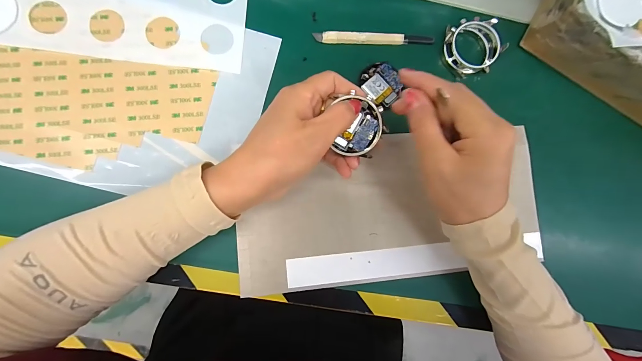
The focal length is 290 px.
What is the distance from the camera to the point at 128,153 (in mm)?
247

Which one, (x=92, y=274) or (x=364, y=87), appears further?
(x=364, y=87)

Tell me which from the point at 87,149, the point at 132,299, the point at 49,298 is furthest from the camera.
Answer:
the point at 132,299

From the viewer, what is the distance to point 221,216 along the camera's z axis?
0.661ft

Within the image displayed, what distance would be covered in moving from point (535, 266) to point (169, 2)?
0.363 meters

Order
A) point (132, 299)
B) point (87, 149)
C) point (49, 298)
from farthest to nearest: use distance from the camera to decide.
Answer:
1. point (132, 299)
2. point (87, 149)
3. point (49, 298)

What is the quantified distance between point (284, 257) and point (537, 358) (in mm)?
204

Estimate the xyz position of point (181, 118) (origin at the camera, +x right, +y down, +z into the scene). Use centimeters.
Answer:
(-12.1, -5.3, 25.4)

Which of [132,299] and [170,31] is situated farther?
[132,299]

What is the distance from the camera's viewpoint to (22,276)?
0.177 metres

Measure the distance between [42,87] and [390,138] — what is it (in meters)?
0.298

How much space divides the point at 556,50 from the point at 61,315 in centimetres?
44.4

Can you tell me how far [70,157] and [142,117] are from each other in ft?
0.217

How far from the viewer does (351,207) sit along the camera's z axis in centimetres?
27.7

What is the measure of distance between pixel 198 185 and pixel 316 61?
0.159 m

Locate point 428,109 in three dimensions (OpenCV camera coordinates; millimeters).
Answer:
(70, -47, 192)

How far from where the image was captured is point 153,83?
254mm

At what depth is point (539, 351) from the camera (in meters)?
0.213

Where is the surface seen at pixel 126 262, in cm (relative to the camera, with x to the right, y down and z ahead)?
(-12.9, 5.4, 19.4)

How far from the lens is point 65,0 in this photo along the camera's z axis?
0.254 m

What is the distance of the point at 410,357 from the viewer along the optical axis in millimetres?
1014

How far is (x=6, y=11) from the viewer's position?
0.247 meters

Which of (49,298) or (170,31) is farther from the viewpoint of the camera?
(170,31)
